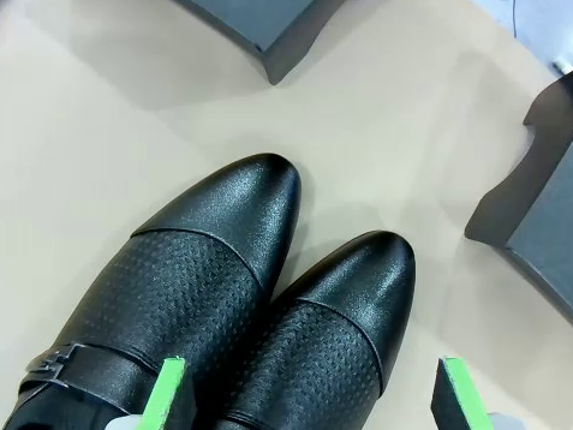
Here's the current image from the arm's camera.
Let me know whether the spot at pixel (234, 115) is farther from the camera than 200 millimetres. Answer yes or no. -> Yes
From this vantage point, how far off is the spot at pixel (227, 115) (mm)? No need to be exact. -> 280
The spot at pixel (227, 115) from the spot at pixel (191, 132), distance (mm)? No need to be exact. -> 26
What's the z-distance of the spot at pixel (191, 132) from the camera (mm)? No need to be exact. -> 275
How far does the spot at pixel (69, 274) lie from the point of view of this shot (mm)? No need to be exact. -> 246
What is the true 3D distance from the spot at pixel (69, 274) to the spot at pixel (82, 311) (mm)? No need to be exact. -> 63
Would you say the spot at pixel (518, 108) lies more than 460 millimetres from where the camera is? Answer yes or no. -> No
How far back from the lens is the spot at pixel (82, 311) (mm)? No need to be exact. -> 194
